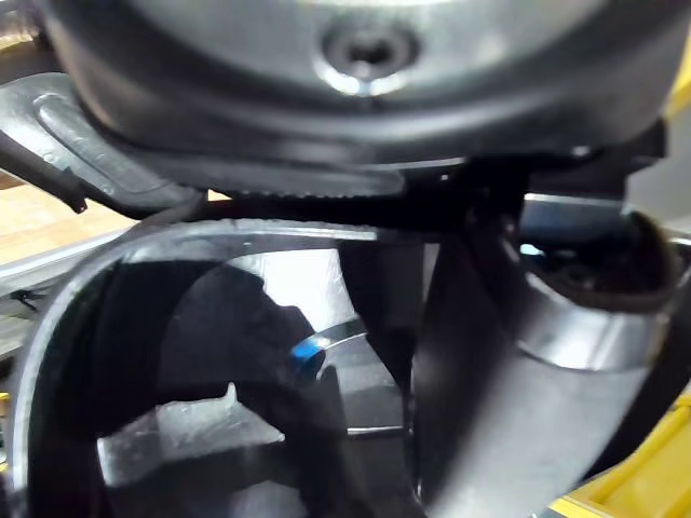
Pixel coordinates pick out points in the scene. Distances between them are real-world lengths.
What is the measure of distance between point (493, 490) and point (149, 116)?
91mm

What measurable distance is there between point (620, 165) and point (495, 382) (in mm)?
40

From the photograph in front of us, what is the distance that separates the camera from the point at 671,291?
0.135 feet

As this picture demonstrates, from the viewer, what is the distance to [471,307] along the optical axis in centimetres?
6.1

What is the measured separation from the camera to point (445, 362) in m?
0.071

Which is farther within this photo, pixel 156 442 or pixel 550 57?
pixel 156 442

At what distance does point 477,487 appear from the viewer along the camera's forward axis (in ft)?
0.218

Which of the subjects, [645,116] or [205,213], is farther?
[205,213]

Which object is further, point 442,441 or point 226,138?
point 442,441

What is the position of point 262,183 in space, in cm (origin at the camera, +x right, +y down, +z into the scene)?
(-1.8, -1.8, 6.0)

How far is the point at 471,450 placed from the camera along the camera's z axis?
6.4cm

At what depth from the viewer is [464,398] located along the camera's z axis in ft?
0.207

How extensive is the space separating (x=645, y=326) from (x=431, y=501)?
0.060m

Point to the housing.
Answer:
(195, 357)

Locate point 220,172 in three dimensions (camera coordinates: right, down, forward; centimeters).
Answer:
(-2.5, -1.9, 5.8)

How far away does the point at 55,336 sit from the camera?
0.085 meters

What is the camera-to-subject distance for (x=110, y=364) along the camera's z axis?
4.81 inches

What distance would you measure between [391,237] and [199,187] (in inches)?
1.76
